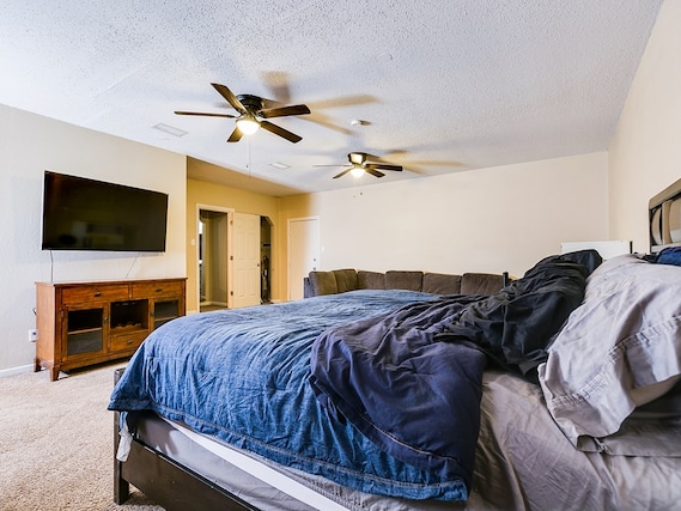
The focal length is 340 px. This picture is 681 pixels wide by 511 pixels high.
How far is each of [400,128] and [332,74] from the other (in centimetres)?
135

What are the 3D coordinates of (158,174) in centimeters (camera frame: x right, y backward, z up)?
(-238, -439, 106)

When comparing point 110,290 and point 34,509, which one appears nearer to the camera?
point 34,509

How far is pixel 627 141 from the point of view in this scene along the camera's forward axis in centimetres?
318

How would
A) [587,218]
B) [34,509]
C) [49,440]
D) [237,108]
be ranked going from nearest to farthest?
1. [34,509]
2. [49,440]
3. [237,108]
4. [587,218]

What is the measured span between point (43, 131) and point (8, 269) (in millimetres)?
1448

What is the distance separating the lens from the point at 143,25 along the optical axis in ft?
6.90

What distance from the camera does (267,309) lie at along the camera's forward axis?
2305mm

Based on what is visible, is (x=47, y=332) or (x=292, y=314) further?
(x=47, y=332)

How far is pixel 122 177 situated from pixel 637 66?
4995 mm

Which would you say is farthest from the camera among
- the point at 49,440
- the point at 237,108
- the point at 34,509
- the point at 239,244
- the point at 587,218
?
the point at 239,244

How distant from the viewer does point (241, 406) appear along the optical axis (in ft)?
3.91

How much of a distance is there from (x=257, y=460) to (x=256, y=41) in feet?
7.91

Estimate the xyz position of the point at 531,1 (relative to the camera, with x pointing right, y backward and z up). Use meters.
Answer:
(1.06, -1.96, 1.41)

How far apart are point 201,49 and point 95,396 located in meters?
2.83

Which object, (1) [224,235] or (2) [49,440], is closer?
(2) [49,440]

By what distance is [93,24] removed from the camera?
209cm

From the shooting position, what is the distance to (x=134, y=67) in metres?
2.57

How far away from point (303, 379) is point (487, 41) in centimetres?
244

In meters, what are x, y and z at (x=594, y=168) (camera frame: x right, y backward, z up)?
(3.37, -4.73, 1.17)

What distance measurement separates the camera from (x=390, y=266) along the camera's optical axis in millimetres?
6400

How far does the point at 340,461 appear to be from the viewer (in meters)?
0.97

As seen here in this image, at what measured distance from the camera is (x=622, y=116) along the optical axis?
3368 millimetres
